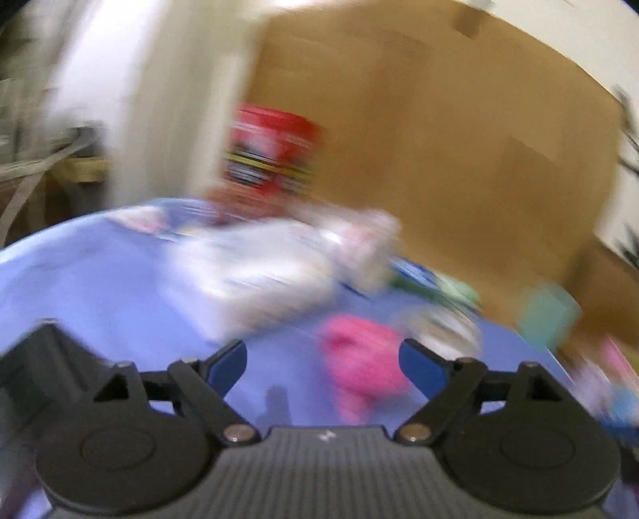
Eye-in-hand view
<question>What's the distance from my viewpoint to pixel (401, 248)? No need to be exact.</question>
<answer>About 519 millimetres.</answer>
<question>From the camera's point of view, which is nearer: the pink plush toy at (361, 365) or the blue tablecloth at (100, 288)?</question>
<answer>The pink plush toy.</answer>
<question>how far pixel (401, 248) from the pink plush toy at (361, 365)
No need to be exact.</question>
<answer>About 378 millimetres.</answer>
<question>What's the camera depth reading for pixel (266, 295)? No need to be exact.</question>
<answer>About 233 millimetres.</answer>
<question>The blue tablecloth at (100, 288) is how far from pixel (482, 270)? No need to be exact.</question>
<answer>About 563 millimetres.</answer>
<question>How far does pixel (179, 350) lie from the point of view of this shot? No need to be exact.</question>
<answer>About 184 millimetres.</answer>
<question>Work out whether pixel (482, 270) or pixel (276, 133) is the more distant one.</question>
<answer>Pixel (482, 270).</answer>
